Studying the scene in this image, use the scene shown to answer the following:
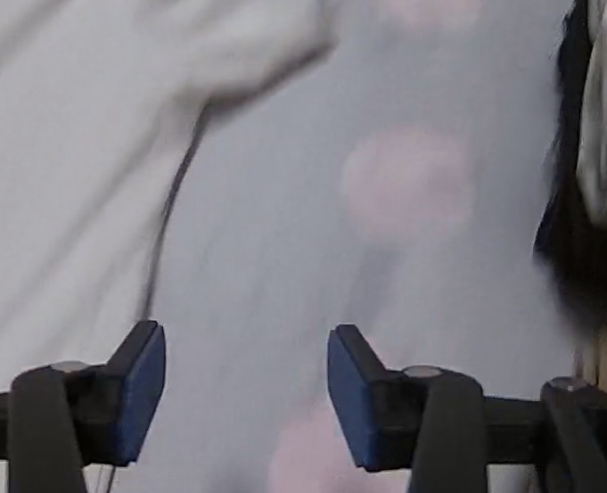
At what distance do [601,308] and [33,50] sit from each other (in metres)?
0.353

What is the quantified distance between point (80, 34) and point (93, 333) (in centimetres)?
18.5

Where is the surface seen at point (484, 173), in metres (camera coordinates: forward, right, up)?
(0.363, 0.101, 0.039)

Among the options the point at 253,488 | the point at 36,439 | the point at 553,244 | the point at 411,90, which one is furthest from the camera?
the point at 411,90

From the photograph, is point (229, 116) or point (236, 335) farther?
point (229, 116)

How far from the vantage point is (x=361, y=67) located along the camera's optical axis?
38.5cm

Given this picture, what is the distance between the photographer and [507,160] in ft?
1.213

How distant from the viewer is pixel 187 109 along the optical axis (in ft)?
1.172

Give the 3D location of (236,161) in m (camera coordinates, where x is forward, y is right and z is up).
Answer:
(0.347, -0.035, 0.044)

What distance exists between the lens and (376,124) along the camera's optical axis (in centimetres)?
36.9

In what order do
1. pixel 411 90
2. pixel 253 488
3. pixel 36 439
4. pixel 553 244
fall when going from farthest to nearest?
pixel 411 90 > pixel 553 244 > pixel 253 488 > pixel 36 439

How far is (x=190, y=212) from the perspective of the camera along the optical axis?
1.088 ft

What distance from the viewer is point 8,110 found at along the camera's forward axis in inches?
13.46

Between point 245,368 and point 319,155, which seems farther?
point 319,155

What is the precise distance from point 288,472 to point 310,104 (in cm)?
19.8

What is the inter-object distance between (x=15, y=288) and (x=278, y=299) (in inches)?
5.02

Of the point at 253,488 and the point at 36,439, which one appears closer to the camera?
the point at 36,439

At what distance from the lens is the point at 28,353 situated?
0.954 ft

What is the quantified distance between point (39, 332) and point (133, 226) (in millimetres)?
70

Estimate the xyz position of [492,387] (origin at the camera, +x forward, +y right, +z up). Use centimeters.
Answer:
(31.2, 9.2, -6.9)

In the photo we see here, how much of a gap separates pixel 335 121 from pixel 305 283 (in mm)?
97

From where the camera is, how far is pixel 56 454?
7.3 centimetres

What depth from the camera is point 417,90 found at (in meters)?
0.383
